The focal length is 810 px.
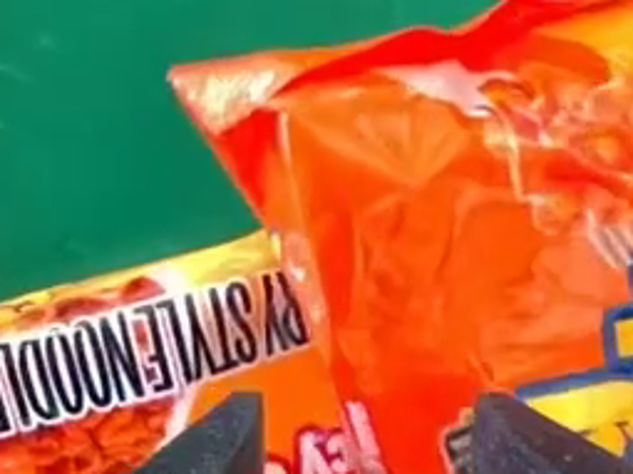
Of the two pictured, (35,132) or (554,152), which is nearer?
(554,152)

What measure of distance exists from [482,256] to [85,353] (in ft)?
0.20

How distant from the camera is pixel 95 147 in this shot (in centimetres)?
16.1

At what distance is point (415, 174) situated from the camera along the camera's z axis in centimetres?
11.0

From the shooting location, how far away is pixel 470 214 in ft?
0.36

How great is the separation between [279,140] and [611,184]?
47 mm

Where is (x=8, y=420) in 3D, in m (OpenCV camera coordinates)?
(-0.048, 0.028, 0.121)

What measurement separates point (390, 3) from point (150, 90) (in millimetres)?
51

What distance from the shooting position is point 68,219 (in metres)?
0.16

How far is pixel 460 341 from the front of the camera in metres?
0.11

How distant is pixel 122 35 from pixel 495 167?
0.277ft

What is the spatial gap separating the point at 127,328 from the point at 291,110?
41 mm

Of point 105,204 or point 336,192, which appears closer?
point 336,192

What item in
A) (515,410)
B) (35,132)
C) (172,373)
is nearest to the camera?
(515,410)

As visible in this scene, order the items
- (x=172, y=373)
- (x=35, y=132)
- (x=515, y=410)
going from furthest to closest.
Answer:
1. (x=35, y=132)
2. (x=172, y=373)
3. (x=515, y=410)

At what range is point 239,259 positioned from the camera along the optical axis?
122 millimetres

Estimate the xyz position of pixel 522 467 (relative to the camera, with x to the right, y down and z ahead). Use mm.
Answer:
(22, 25, 85)

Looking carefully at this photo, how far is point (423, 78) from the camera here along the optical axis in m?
0.11

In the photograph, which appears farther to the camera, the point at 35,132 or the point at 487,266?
the point at 35,132

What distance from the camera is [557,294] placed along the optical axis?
0.11 meters

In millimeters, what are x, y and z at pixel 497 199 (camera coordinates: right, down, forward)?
(24, -5, 110)

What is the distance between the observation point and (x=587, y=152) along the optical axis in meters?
0.11

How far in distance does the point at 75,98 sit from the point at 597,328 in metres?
0.11
